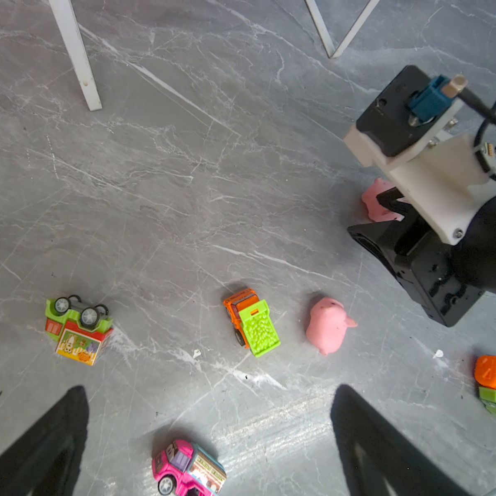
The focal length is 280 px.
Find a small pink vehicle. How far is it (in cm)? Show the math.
Location: (187, 472)
Edge pixels: (152, 467), (222, 467)
Apparent size = 222 - 152 = 70 px
Real size ~ 5.2 cm
Distance from the camera = focal length * real size / apparent size = 280 * 5.2 / 70 = 20.8 cm
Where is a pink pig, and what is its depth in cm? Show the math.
Location: (328, 326)
Edge pixels: (311, 342), (344, 309)
Apparent size = sqrt((344 - 311)**2 + (342 - 309)**2) = 47 px
Real size ~ 4.0 cm
Distance from the camera = focal length * real size / apparent size = 280 * 4.0 / 47 = 23.8 cm
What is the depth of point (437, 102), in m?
0.155
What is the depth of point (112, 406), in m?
0.223
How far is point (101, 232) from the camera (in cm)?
24.8
